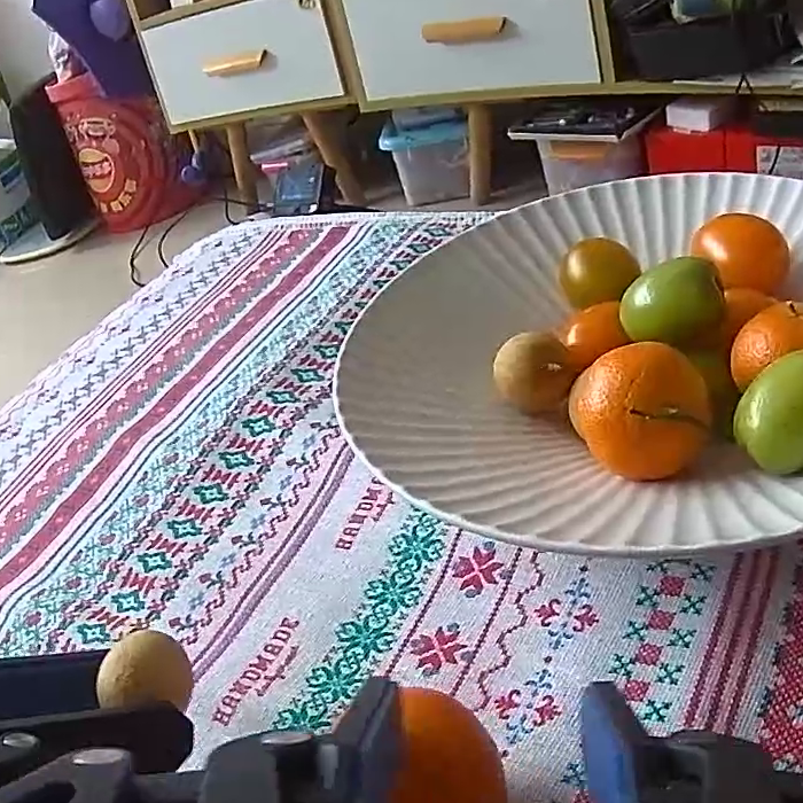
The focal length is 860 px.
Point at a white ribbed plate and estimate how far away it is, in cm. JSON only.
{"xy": [416, 400], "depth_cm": 26.6}
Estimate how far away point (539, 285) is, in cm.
31.5
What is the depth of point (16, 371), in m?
1.220
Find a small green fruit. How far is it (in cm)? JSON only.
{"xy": [793, 415], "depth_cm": 20.4}
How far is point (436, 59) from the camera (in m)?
1.077
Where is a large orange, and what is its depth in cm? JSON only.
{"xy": [640, 405], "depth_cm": 21.9}
